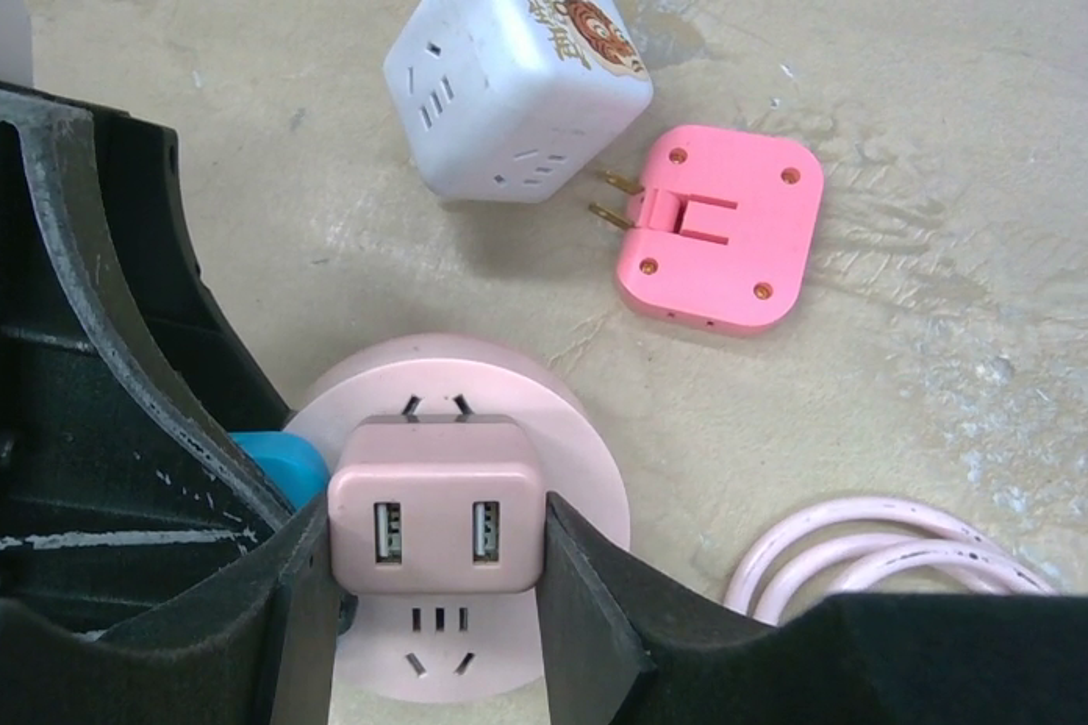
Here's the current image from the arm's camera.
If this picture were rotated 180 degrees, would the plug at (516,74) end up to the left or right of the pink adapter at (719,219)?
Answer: right
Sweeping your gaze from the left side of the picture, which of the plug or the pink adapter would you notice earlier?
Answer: the plug
